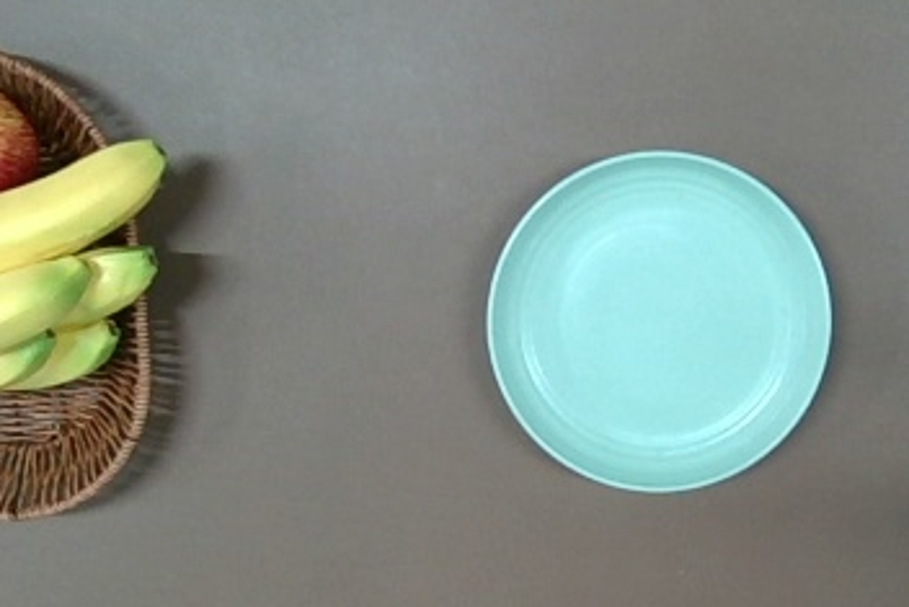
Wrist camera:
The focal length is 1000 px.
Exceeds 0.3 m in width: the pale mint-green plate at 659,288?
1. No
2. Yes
1
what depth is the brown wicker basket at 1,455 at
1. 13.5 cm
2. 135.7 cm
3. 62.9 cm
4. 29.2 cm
3
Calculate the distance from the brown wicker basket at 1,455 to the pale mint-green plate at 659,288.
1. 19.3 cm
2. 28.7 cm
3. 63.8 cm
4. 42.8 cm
4
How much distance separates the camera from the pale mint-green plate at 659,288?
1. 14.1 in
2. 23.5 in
2
